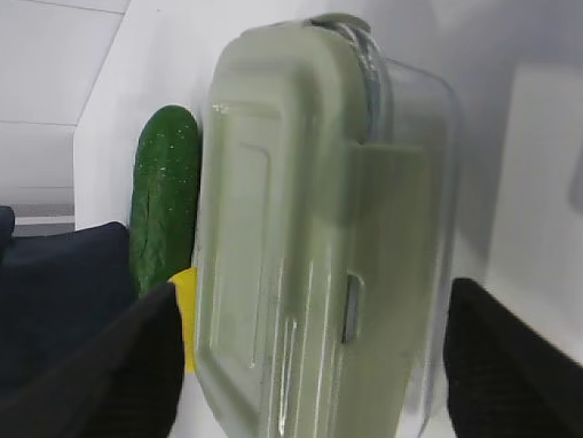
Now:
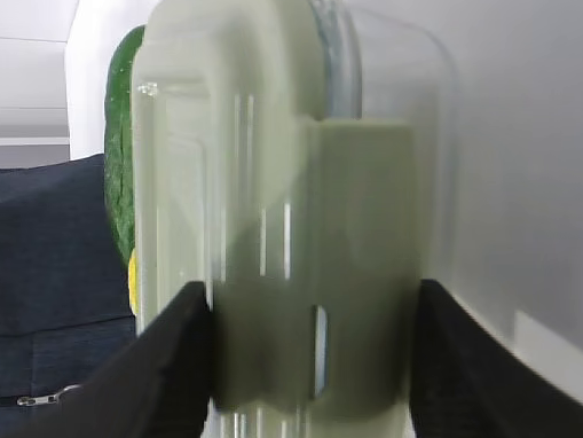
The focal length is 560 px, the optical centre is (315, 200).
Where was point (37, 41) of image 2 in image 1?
[48, 125]
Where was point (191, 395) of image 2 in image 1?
on the gripper
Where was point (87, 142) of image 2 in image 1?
[95, 215]
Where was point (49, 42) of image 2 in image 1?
[59, 126]
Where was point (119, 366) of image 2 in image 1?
on the gripper
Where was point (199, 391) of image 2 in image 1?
on the gripper
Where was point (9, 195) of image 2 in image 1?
[35, 257]
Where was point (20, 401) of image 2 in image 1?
out of view
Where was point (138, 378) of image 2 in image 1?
on the gripper
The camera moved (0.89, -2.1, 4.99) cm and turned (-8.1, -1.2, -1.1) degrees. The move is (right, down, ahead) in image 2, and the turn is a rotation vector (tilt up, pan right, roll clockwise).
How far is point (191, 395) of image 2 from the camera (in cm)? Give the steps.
In image 1: it moves with the camera, so can't triangulate
Estimated depth ≈ 9.6 cm
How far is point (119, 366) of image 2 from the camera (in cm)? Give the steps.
In image 1: it moves with the camera, so can't triangulate
Estimated depth ≈ 8.4 cm
